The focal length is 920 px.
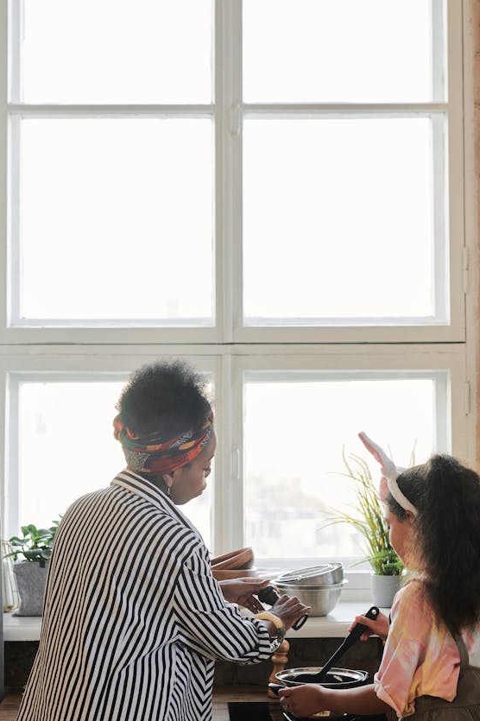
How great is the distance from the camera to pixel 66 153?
107 inches

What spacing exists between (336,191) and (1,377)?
1122 mm

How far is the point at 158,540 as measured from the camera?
164 centimetres

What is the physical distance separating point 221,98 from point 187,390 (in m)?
1.16

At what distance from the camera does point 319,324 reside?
2689 mm

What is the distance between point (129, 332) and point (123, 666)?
119 cm

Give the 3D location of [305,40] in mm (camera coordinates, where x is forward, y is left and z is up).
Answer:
(2752, -194, 954)

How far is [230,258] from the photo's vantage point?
2660mm

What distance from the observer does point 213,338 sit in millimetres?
2639

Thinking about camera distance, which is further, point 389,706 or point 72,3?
point 72,3

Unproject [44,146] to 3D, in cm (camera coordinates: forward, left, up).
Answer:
(270, 58, 63)

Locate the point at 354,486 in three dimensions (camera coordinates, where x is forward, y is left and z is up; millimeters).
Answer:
(2651, -331, -365)

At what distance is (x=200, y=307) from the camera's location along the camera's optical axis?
2.69m

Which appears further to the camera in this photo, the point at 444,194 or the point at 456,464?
the point at 444,194

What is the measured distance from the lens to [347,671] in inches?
86.0

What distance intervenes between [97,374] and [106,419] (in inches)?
5.3

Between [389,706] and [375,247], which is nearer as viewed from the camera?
[389,706]

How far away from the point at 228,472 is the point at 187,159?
36.5 inches

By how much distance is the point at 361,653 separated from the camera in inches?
96.2

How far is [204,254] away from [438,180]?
0.73 metres

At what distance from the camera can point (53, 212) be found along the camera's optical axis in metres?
2.70
